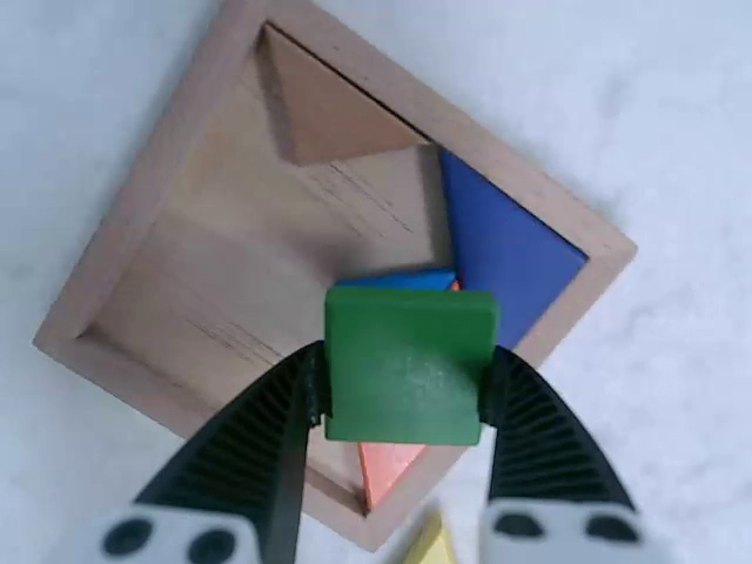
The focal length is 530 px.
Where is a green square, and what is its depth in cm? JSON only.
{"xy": [408, 351], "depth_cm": 11.9}
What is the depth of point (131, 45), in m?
0.136
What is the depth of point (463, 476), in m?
0.169
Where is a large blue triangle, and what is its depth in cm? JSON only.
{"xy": [510, 255], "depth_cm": 14.0}
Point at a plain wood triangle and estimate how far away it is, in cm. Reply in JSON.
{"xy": [335, 120], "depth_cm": 13.4}
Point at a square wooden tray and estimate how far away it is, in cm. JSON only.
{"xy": [200, 281], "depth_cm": 15.0}
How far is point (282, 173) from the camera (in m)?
0.142
